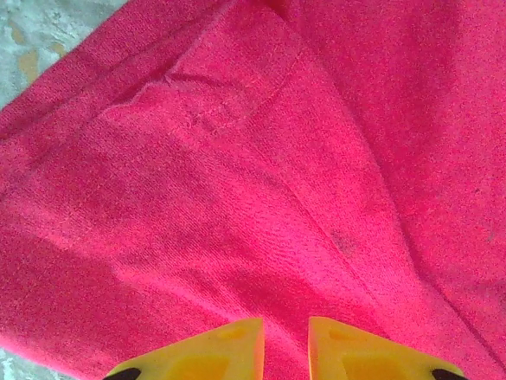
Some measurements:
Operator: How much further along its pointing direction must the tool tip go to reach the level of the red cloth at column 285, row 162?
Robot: 45 millimeters.
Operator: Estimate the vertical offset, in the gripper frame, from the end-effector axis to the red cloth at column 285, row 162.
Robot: Up 35 millimeters.
